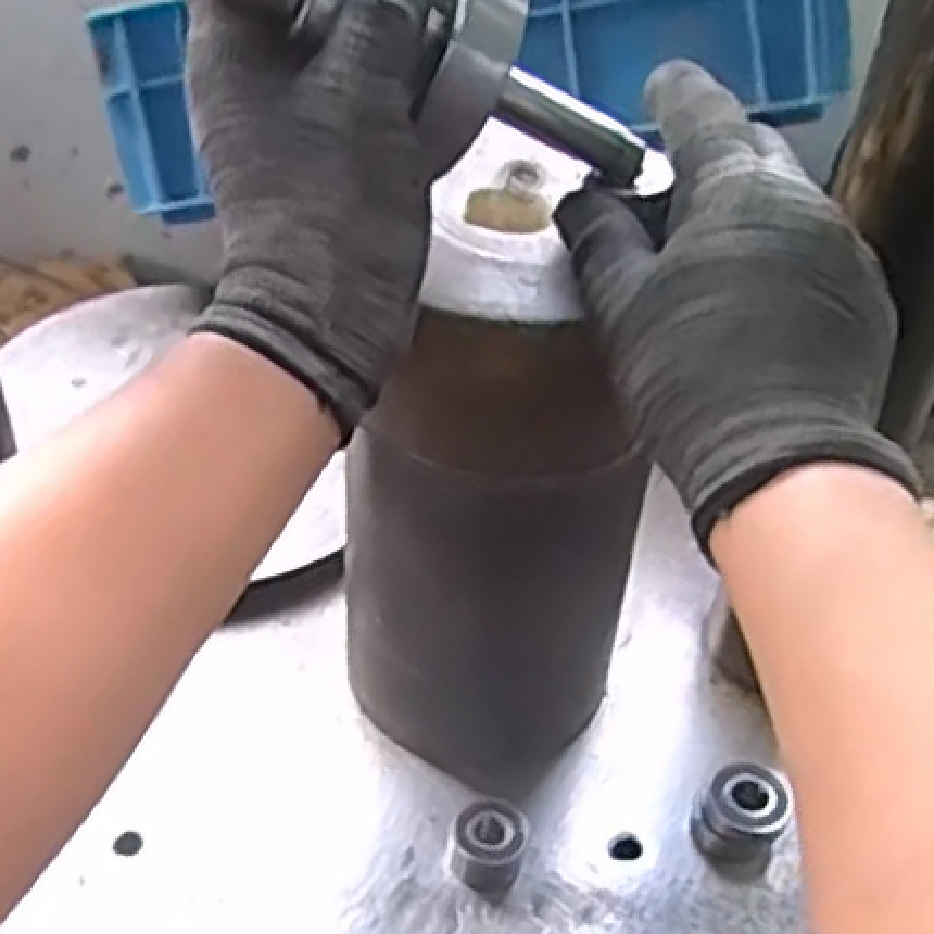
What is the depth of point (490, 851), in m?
0.58
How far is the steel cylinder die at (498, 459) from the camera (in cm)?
57.2
